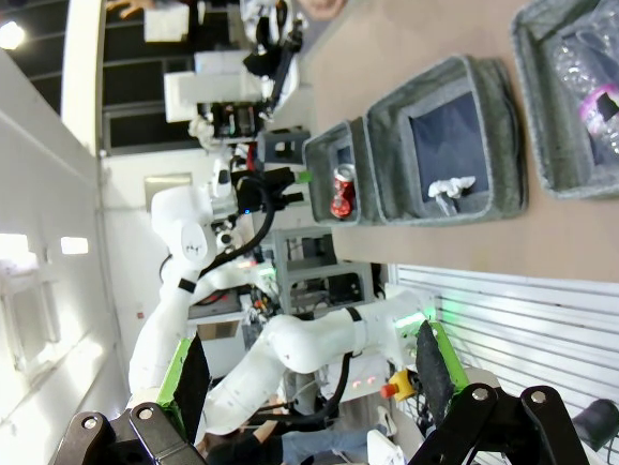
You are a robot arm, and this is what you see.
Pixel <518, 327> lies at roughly 67.5 cm from the camera.
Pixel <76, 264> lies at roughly 379.4 cm from the camera.
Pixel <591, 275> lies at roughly 38.5 cm from the camera.
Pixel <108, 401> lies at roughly 381.5 cm from the camera.
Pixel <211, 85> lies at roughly 433.7 cm from the camera.
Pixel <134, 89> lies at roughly 516.8 cm from the camera.
